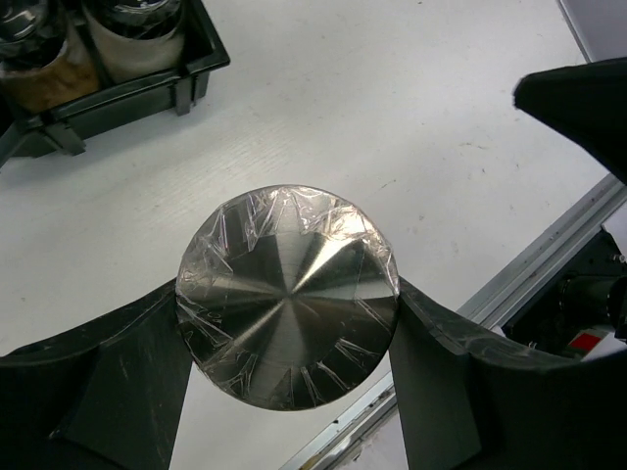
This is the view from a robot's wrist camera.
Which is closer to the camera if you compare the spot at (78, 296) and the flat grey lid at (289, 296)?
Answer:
flat grey lid at (289, 296)
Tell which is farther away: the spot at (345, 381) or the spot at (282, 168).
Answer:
spot at (282, 168)
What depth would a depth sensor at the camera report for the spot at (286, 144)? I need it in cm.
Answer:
36.2
